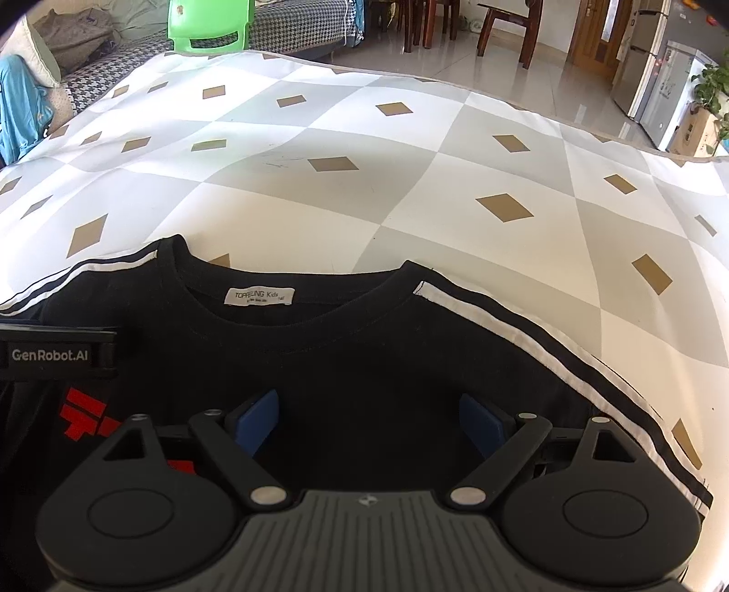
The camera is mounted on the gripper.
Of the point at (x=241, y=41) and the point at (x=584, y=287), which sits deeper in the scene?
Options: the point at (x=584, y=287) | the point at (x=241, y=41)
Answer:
the point at (x=241, y=41)
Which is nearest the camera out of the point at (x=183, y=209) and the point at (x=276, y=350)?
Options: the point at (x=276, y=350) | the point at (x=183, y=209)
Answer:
the point at (x=276, y=350)
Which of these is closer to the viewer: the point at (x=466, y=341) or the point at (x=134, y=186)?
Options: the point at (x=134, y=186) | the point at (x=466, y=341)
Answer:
the point at (x=466, y=341)
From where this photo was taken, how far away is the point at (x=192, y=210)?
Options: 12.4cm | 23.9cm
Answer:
23.9cm
